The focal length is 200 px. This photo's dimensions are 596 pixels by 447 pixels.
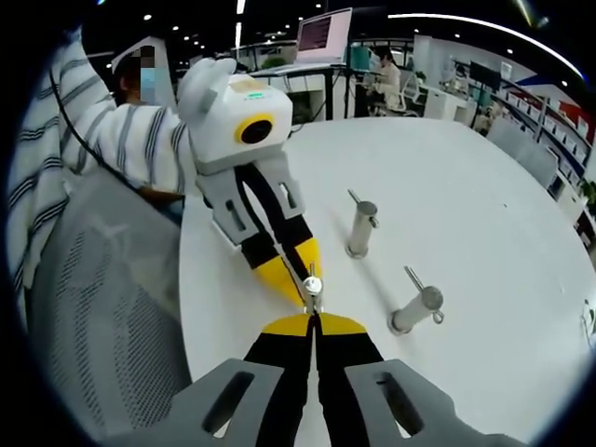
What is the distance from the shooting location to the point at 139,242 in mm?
181

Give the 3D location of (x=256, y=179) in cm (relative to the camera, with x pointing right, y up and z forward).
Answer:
(-4.4, 4.2, 16.4)

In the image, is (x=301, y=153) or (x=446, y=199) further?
(x=301, y=153)

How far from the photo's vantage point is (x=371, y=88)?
1.75m

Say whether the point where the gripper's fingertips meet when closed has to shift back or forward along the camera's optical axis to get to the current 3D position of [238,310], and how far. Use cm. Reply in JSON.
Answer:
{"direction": "forward", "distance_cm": 4.8}

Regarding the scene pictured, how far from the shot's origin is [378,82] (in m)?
1.62

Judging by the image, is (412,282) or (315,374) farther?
(412,282)

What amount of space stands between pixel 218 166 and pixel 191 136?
0.104ft

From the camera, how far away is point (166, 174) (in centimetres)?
17.7

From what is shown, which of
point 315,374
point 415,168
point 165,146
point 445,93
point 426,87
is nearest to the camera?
point 315,374

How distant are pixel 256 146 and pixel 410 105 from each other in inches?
141.47

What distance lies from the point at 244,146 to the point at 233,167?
0.085ft

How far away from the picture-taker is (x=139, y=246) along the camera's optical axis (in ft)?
0.59

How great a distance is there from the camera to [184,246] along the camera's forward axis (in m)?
0.23

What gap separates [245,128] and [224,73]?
4.8cm

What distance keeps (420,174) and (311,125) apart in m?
0.32

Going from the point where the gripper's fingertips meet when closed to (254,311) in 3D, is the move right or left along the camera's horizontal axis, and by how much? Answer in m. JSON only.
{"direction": "left", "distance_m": 0.055}

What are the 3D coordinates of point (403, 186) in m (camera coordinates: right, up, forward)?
(0.158, 0.067, 0.295)

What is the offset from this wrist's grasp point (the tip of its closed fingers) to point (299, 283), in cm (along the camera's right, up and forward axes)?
(-1.1, 1.6, 3.1)

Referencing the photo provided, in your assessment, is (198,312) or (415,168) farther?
(415,168)

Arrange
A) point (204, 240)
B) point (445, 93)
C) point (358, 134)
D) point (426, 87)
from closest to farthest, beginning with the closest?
point (204, 240), point (358, 134), point (445, 93), point (426, 87)

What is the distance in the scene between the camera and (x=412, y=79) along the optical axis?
2.18 meters

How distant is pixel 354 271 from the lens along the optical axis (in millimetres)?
199

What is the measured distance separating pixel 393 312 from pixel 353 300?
0.04 m

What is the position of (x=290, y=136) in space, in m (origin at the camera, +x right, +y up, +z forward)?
(-0.042, 0.218, 0.438)

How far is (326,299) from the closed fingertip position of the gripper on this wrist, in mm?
56

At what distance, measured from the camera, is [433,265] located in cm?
19.4
